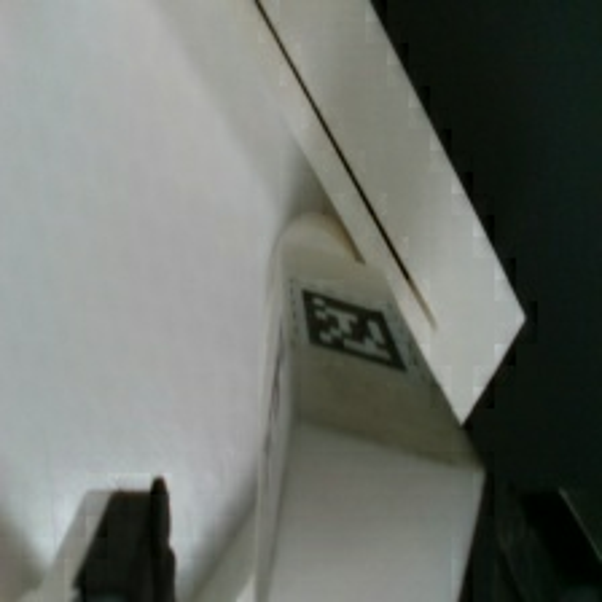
1. Tell me how far into the scene point 436,485 sits, measured from the camera.
The camera depth at point 436,485 is 6.4 centimetres.
2. Tell me how far into the scene point 329,133 sits, measured from the camera.
Measured from the camera, point 329,133 is 11.7 centimetres away.
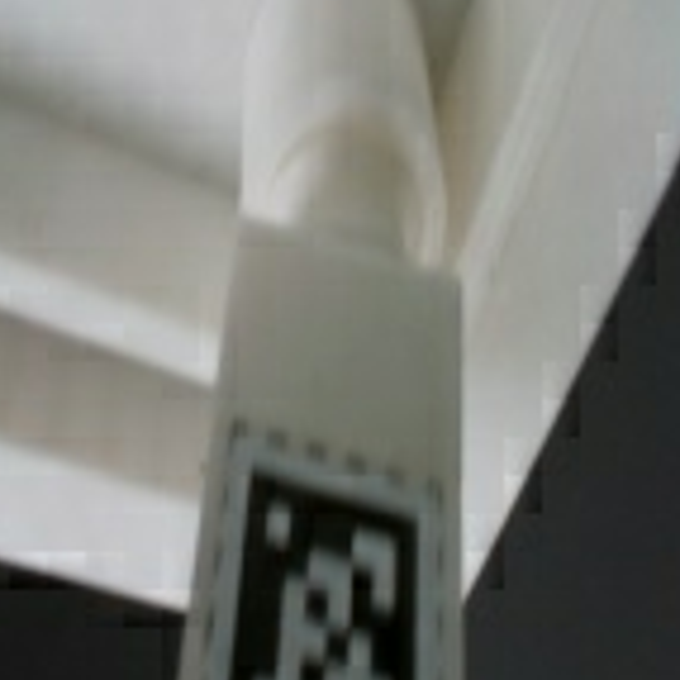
3. Tell me how far into the scene point 425,363 sits, measured from the camera.
The camera depth at point 425,363 is 9.4 centimetres.
4. Tell me how far into the scene point 282,49 sits, measured from the camera.
Measured from the camera, point 282,49 is 11.9 centimetres away.
